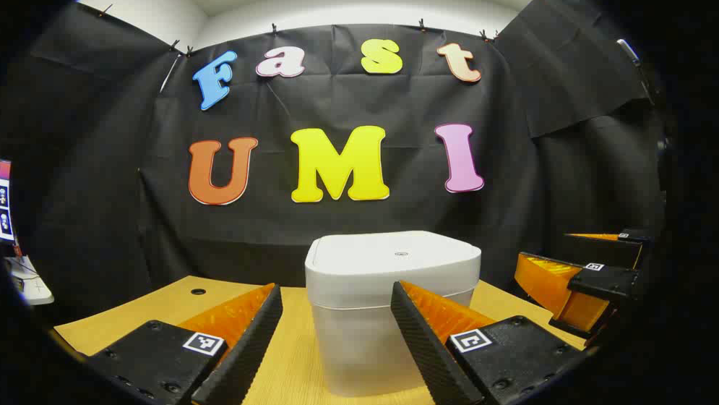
The z-distance from the camera to the spot at (510, 289) is 73.0 centimeters.
The spot at (240, 85) lies at roughly 75.4 centimeters from the camera.
In this image, the depth of the spot at (345, 74) is roughly 79.4 centimeters.
Between the spot at (272, 322) and the spot at (377, 107), the one closer to the camera is the spot at (272, 322).
distance from the spot at (510, 289) to the spot at (345, 74) is roughly 119.2 centimeters
